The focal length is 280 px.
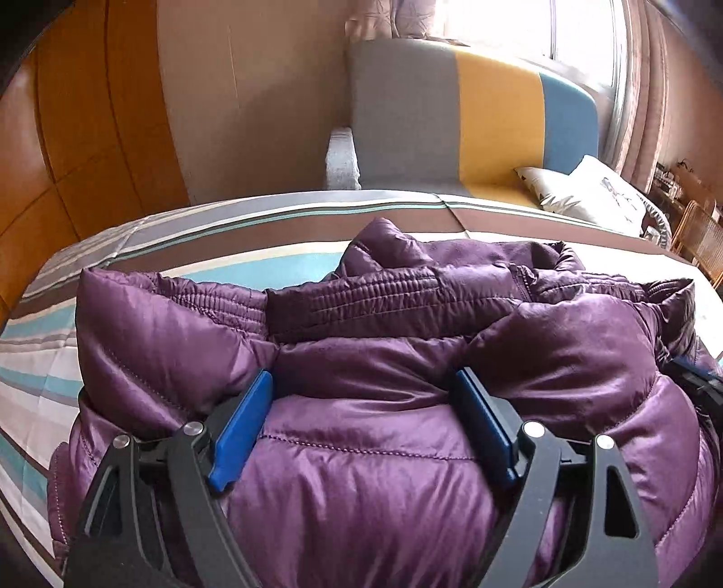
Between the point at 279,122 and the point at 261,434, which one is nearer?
the point at 261,434

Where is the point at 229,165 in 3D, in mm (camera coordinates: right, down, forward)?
(-632, -641, 1124)

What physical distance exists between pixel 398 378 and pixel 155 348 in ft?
0.303

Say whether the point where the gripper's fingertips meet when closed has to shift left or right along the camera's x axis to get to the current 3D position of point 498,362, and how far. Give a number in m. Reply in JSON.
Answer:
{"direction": "right", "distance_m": 0.056}

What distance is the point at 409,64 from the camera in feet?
2.143

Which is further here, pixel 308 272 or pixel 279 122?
pixel 279 122

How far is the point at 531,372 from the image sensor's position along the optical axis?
94mm

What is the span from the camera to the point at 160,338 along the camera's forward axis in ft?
0.274

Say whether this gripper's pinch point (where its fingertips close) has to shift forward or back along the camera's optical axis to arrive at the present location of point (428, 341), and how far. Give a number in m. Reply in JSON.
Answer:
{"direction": "back", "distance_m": 0.022}

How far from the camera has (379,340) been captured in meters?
0.108

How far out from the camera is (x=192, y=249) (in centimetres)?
24.3

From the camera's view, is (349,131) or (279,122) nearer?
(349,131)

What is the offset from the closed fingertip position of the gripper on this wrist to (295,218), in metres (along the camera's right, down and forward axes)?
(-0.064, -0.114, 0.133)

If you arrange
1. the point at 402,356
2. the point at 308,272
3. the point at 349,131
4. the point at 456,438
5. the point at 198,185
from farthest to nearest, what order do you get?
the point at 198,185 > the point at 349,131 > the point at 308,272 > the point at 402,356 > the point at 456,438

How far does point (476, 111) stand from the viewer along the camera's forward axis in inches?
28.52

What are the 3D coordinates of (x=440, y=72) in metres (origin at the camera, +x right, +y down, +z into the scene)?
(0.261, -0.740, 0.660)

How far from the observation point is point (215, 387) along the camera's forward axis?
0.090 meters

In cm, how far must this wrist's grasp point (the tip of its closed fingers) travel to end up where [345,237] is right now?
13.7

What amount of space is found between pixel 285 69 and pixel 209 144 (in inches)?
19.89

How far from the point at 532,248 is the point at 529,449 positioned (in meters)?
0.173

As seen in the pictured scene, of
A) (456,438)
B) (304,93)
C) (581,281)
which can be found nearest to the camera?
(456,438)

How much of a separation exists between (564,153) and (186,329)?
1.265m

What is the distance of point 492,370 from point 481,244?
4.81 inches

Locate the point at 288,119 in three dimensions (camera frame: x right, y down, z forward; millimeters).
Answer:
(-314, -773, 996)

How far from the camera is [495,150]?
0.797 metres

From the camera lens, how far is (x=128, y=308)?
78 mm

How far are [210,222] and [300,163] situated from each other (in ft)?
3.301
